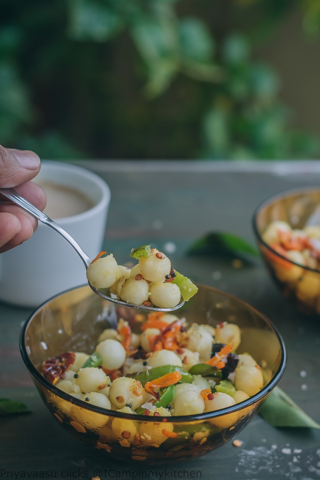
Operator: depth of the shredded carrot @ (162,382)
I need it in centimetres. Return JSON.
Robot: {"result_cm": 35.6}
Operator: Guess how far the dried red chili @ (57,366) is from the lens. I need it in centimetres. Return JSON.
Robot: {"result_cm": 37.1}
Operator: How far off is the dried red chili @ (57,366) from the shredded carrot @ (162,382)? I need it in centimetres. Return JSON.
Robot: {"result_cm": 5.3}
Operator: Say the depth of the green chili piece @ (161,373). I need it in centimetres. Return JSON.
Robot: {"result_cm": 36.2}
Operator: Estimate, in the real 3D scene, the distance from the green chili piece @ (161,373) to pixel (88,317). I need it in centimetres. Return JSON.
Robot: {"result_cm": 7.0}
